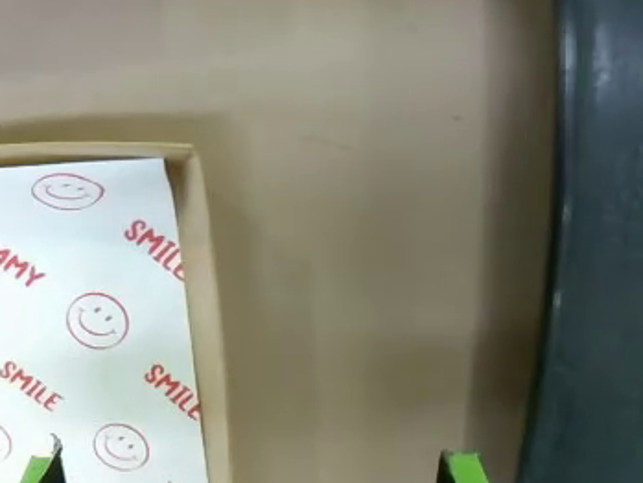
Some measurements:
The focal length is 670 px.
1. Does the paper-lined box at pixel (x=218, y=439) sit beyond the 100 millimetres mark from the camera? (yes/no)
yes
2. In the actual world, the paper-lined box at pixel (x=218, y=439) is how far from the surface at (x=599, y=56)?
155 millimetres
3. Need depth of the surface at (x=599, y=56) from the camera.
161 millimetres
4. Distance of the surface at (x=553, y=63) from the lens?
168 millimetres
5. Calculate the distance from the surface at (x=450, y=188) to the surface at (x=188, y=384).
92 millimetres
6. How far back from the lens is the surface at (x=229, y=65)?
162 millimetres
